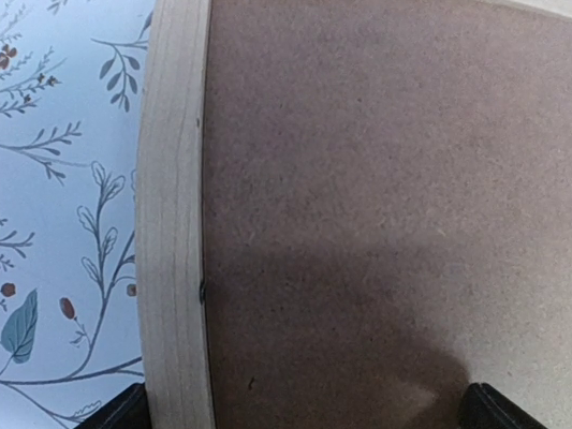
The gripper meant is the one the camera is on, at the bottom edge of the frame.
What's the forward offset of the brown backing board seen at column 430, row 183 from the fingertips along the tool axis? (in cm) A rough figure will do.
4 cm or so.
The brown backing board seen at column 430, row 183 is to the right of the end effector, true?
yes
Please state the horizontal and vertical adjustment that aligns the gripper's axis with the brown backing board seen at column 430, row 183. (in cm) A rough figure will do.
It's 4 cm to the right and 5 cm up in the gripper's frame.
